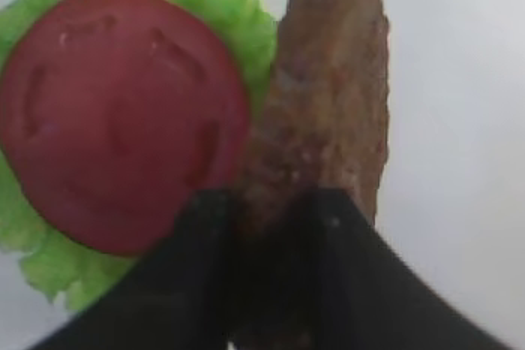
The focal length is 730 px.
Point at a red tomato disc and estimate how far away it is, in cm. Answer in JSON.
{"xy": [122, 113], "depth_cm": 23.4}
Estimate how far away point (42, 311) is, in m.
0.269
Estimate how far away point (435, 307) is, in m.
0.081
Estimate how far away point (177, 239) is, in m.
0.098
